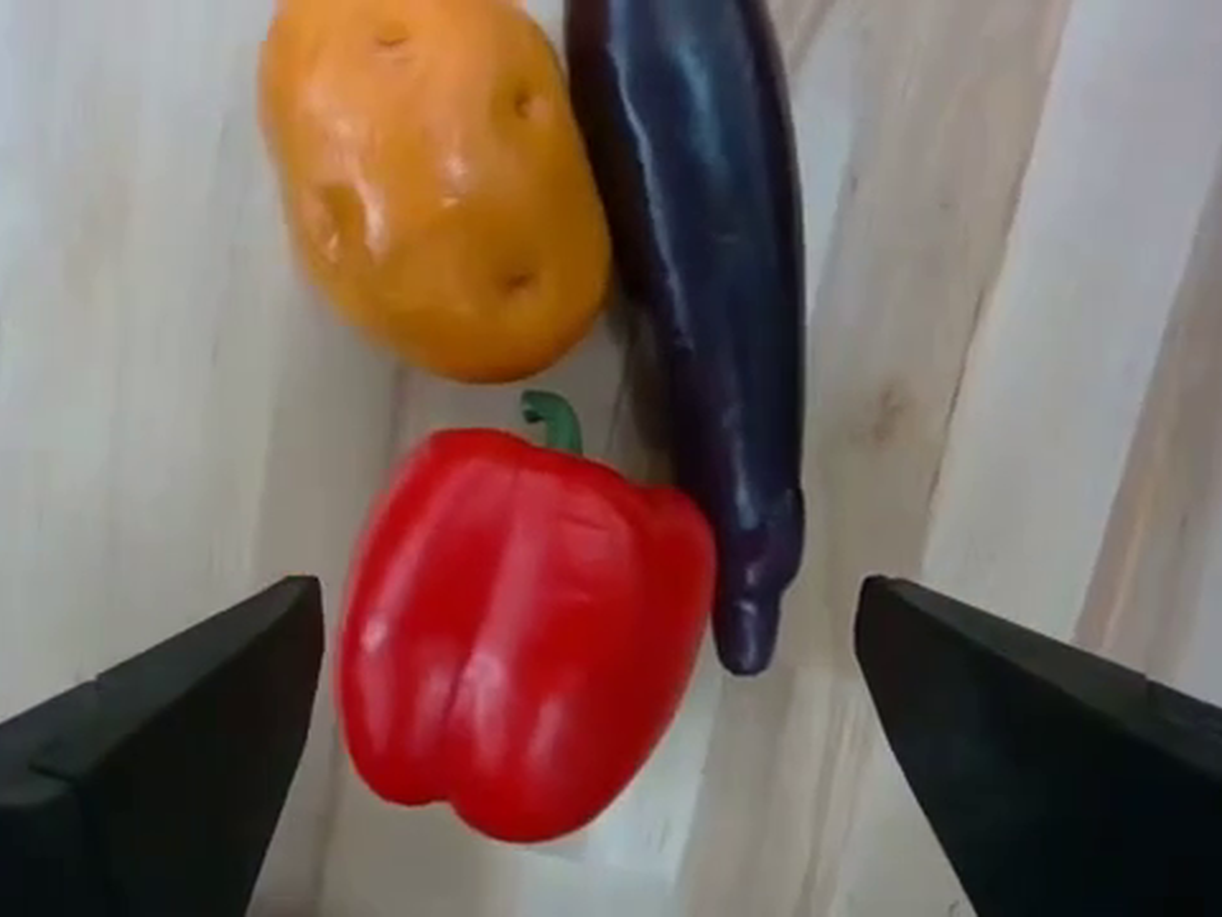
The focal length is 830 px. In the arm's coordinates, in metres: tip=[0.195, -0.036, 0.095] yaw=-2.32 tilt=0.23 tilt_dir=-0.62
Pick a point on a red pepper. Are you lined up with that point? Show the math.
Red pepper: pixel (518, 627)
Spot straight below the gripper: (584, 555)
Error right in the picture ≈ -0.011 m
Error up in the picture ≈ -0.012 m
Picture right, in the arm's axes = (cos(yaw), sin(yaw)) = (cos(-2.32), sin(-2.32)) = (-0.681, -0.732)
Picture up, in the arm's axes = (-sin(yaw), cos(yaw)) = (0.732, -0.681)
Move = error right × picture right + error up × picture up = -0.011 × (-0.681, -0.732) + (-0.012) × (0.732, -0.681) = (-0.001, 0.016) m
New position = tip + move = (0.195, -0.036) + (-0.001, 0.016) = (0.194, -0.020) m
Length of the move = √((-0.001)² + 0.016²) = 0.016 m
Lined up (within 0.02 m)? 0.016 < 0.02, so yes
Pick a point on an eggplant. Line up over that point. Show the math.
Eggplant: pixel (696, 284)
Spot straight below the gripper: (584, 555)
Error right in the picture ≈ 0.024 m
Error up in the picture ≈ 0.049 m
Picture right, in the arm's axes = (cos(yaw), sin(yaw)) = (cos(-2.32), sin(-2.32)) = (-0.681, -0.732)
Picture up, in the arm's axes = (-sin(yaw), cos(yaw)) = (0.732, -0.681)
Move = error right × picture right + error up × picture up = 0.024 × (-0.681, -0.732) + 0.049 × (0.732, -0.681) = (0.020, -0.051) m
New position = tip + move = (0.195, -0.036) + (0.020, -0.051) = (0.215, -0.087) m
Length of the move = √(0.020² + (-0.051)²) = 0.055 m
Lined up before the move (within 0.02 m)? 0.055 ≥ 0.02, so no
